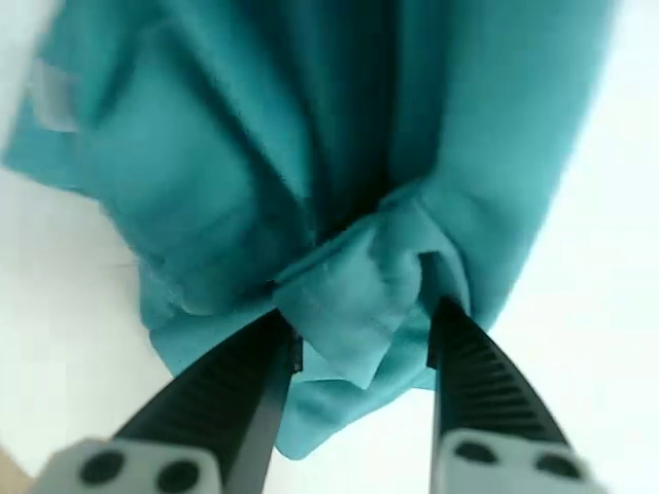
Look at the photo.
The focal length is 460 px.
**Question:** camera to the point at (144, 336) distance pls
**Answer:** 6.2 in

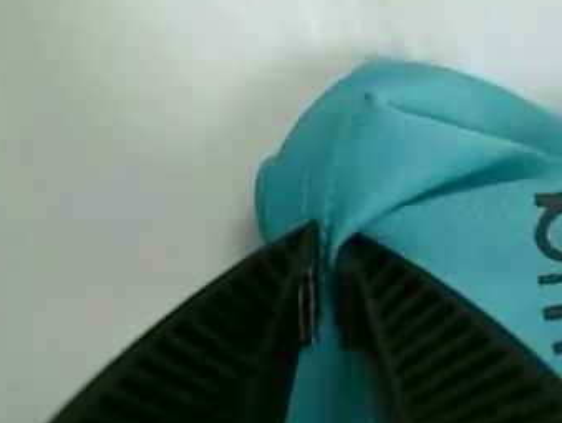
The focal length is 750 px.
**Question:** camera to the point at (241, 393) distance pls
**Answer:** 3.8 in

